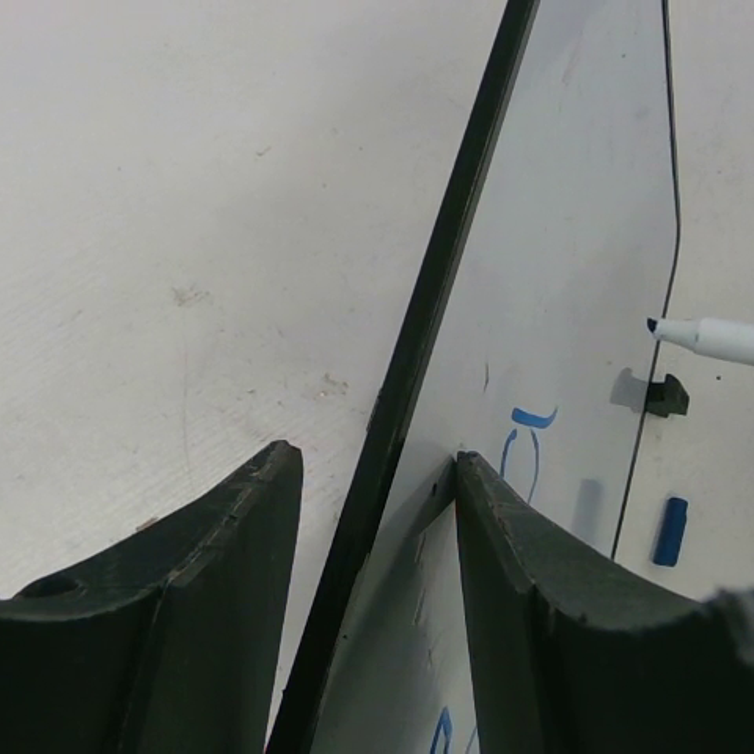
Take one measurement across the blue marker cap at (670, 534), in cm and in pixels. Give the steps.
True span ≈ 4.1 cm
Endpoints: (663, 566), (679, 498)
Span in pixels = √((679 − 663)² + (566 − 498)²) = 70 px
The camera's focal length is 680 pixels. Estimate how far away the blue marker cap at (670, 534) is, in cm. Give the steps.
Distance from the camera = focal length × true span ÷ span in pixels = 680 × 4.1 ÷ 70 = 39.8 cm
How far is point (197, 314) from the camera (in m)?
0.39
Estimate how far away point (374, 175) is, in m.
0.43
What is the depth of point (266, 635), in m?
0.11
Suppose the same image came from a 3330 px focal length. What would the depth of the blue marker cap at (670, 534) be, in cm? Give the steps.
Distance from the camera = focal length × true span ÷ span in pixels = 3330 × 4.1 ÷ 70 = 195.0 cm
